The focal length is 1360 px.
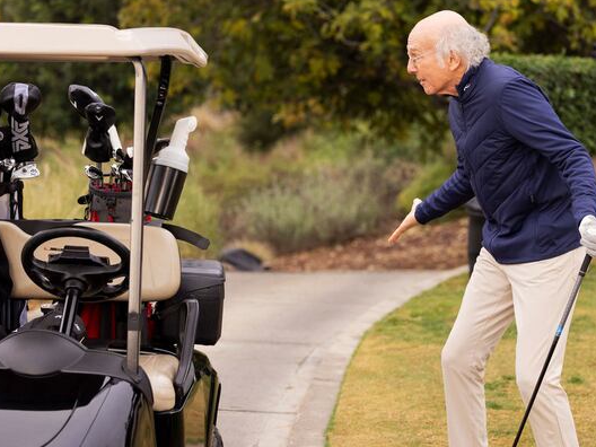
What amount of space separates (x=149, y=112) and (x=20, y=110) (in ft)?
30.5

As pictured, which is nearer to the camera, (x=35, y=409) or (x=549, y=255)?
(x=35, y=409)

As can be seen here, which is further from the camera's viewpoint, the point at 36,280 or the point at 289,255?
the point at 289,255

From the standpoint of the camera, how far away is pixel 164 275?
479cm

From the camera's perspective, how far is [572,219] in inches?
186

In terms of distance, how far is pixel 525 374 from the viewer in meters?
4.69

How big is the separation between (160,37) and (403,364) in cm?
463

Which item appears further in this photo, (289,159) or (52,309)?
(289,159)

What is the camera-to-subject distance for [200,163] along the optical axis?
25.2 meters

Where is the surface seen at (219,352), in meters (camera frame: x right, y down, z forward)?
(-0.51, 0.84, 8.86)

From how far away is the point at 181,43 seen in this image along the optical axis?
13.1ft

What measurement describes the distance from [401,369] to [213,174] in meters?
16.7

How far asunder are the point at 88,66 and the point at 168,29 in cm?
1546

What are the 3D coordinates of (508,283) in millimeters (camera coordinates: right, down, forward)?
(754, 217, 4909)

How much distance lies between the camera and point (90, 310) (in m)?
5.08

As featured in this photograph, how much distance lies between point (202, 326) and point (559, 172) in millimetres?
1410

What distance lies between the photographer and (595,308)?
33.6 ft

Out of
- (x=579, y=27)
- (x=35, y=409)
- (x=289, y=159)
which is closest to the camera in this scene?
(x=35, y=409)

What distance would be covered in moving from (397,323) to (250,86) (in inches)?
279

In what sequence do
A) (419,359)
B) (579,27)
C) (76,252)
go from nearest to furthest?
(76,252) < (419,359) < (579,27)

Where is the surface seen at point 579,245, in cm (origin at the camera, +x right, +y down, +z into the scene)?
(97, 8, 471)

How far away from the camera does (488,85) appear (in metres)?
4.71

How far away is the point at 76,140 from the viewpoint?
1880 cm
